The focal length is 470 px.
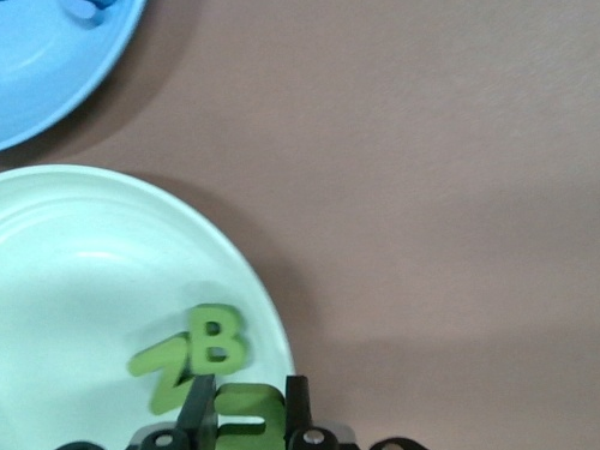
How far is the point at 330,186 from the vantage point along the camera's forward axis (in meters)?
0.208

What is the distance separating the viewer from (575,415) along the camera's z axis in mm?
208

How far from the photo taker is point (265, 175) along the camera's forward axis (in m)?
0.209

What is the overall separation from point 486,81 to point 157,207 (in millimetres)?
149

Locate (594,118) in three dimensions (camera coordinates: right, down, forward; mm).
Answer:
(123, -45, 198)

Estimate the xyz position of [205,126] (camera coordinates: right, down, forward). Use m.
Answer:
(-0.043, -0.045, 0.210)

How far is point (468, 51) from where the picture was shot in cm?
20.0

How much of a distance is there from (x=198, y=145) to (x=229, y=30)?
5.3 centimetres

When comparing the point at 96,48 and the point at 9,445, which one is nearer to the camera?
the point at 96,48

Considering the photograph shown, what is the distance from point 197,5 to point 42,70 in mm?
76

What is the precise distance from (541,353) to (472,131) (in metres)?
0.102

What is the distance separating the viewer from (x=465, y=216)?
0.205 metres

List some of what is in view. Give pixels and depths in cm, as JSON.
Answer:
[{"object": "green letter", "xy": [255, 430], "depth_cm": 14.1}]

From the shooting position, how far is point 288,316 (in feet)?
0.701

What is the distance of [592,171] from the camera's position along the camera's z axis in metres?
0.200

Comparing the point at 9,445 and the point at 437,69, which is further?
the point at 9,445

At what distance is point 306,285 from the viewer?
0.212 metres
